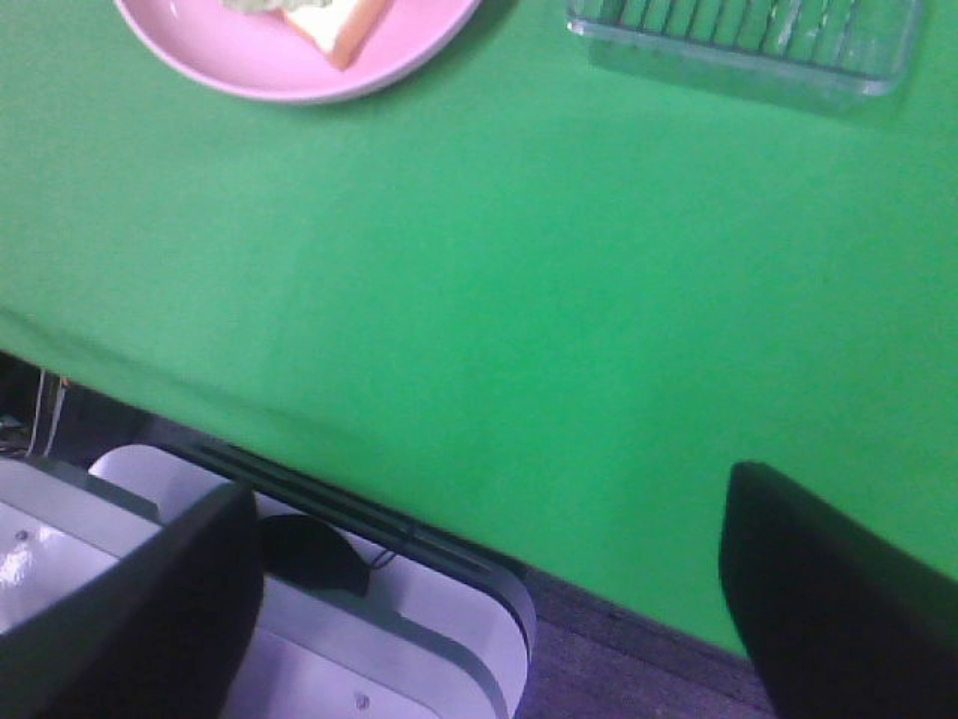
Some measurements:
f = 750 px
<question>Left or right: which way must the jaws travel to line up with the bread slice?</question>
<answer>left</answer>
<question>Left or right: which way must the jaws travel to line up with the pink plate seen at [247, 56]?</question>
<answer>left</answer>
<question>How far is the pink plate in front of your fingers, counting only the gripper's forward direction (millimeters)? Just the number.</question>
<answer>295</answer>
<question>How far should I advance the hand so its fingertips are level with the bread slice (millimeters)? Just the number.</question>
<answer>280</answer>
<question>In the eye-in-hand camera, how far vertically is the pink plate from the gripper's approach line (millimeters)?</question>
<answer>up: 67</answer>
